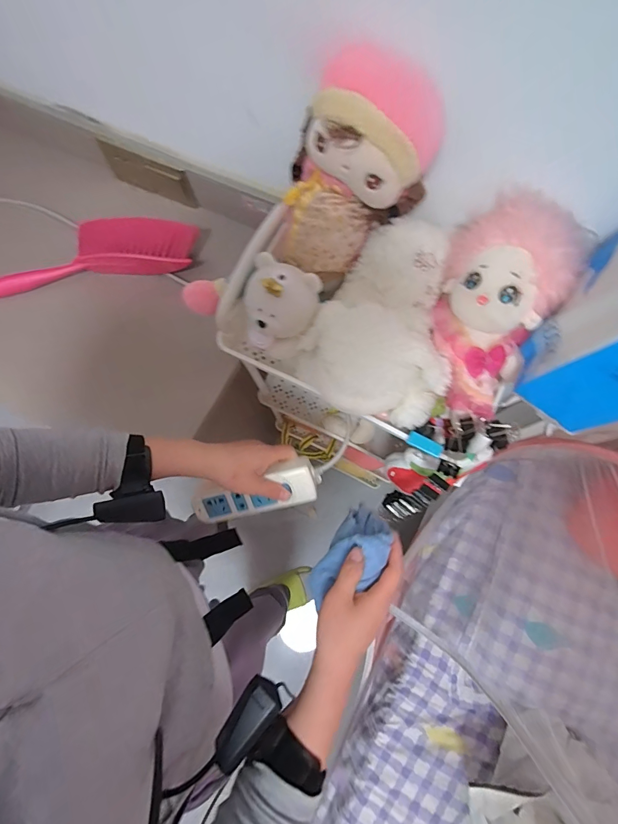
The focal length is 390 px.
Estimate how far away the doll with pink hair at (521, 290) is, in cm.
45.8
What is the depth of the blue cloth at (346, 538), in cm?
42.6
